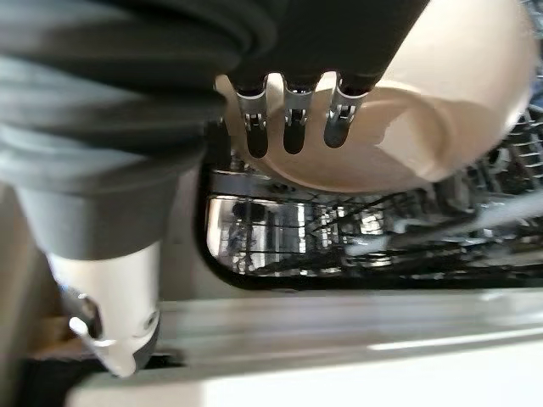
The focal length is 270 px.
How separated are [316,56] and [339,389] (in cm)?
13.4

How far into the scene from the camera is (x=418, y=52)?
12.8cm

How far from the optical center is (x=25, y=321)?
108 millimetres

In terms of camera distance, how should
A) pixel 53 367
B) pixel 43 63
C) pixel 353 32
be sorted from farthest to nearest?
pixel 53 367 → pixel 353 32 → pixel 43 63

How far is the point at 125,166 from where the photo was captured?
51mm

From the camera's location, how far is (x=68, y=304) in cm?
7.1

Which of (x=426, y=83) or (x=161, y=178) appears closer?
(x=161, y=178)

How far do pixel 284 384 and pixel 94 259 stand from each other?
100mm

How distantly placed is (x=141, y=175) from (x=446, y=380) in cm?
16.8

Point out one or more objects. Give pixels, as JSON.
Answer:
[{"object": "dishwasher rack", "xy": [424, 238]}]

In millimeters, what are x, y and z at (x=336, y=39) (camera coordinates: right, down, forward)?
(19, -43, 65)

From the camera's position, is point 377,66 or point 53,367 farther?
point 53,367

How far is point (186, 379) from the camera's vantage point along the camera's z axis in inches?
4.51

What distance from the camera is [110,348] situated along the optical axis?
78 mm

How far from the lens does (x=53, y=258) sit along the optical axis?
6.3 centimetres

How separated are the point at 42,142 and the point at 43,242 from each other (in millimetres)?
25

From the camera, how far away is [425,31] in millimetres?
123

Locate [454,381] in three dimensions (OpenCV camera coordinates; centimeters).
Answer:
(9.8, 8.3, 13.3)
